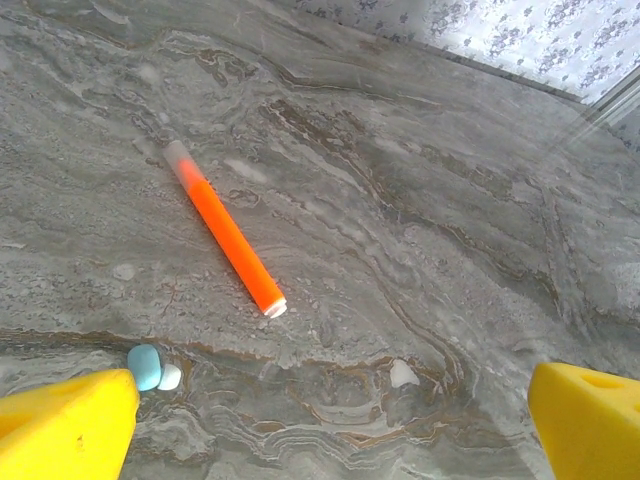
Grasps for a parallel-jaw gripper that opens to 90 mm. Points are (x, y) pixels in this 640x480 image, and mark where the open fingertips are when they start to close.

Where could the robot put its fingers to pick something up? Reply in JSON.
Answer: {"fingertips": [[194, 239], [243, 221]]}

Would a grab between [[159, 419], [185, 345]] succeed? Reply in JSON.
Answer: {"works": true}

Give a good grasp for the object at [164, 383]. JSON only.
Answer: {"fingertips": [[119, 403], [179, 344]]}

